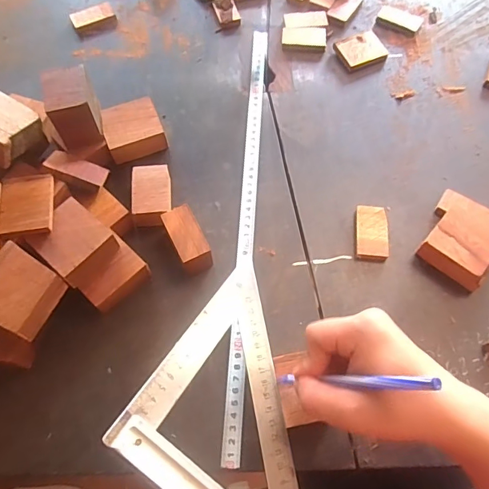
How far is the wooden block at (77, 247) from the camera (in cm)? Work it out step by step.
Edges: (54, 210), (108, 262)
Real size ≈ 6.8 cm
Size in pixels = √((108 - 54)² + (262 - 210)²) = 75 px
Focal length ≈ 440 px
Depth = focal length · real size / size in pixels = 440 · 6.8 / 75 = 39.9 cm
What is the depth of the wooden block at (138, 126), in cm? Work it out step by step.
Edges: (105, 139), (160, 121)
Real size ≈ 6.5 cm
Size in pixels = √((160 - 105)² + (139 - 121)²) = 58 px
Depth = focal length · real size / size in pixels = 440 · 6.5 / 58 = 49.3 cm
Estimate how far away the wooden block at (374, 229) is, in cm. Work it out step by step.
Edges: (372, 206), (372, 260)
Real size ≈ 5.4 cm
Size in pixels = 260 - 206 = 54 px
Depth = focal length · real size / size in pixels = 440 · 5.4 / 54 = 44.0 cm
